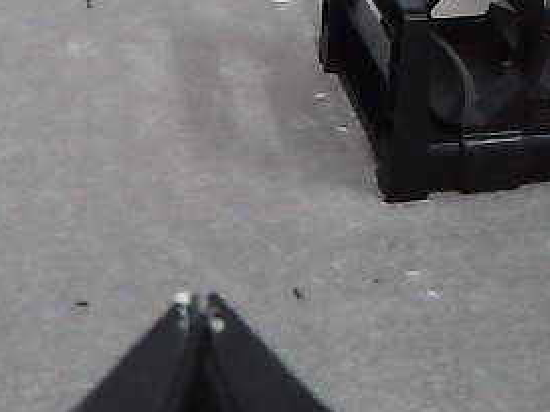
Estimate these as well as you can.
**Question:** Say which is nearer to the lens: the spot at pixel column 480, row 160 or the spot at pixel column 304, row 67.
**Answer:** spot at pixel column 480, row 160

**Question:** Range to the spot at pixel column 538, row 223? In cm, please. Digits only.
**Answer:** 34.5

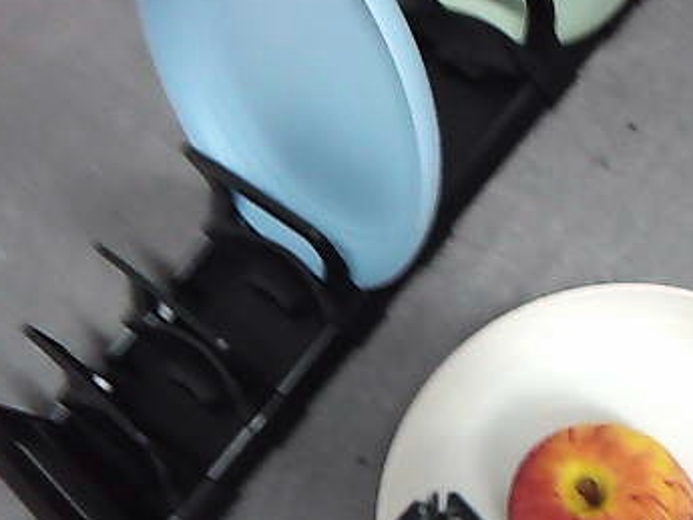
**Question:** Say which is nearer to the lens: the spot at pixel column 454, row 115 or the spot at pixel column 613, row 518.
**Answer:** spot at pixel column 613, row 518

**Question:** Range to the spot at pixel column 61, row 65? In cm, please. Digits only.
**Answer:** 67.5

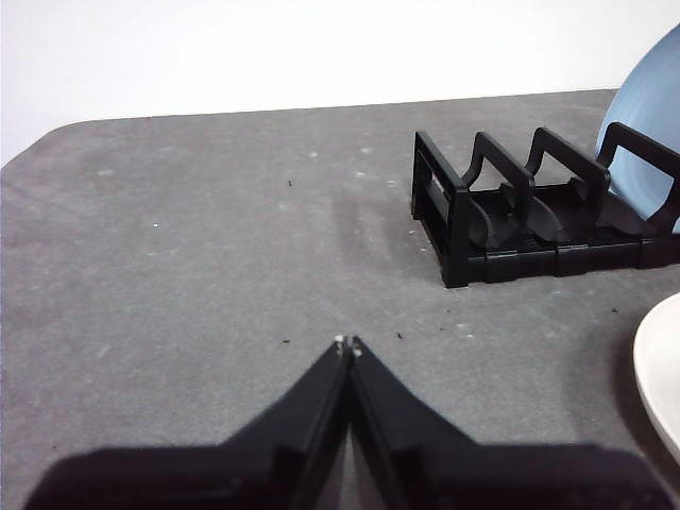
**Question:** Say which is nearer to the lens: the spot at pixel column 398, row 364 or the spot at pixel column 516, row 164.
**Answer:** spot at pixel column 398, row 364

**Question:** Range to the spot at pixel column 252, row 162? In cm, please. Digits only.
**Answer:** 55.8

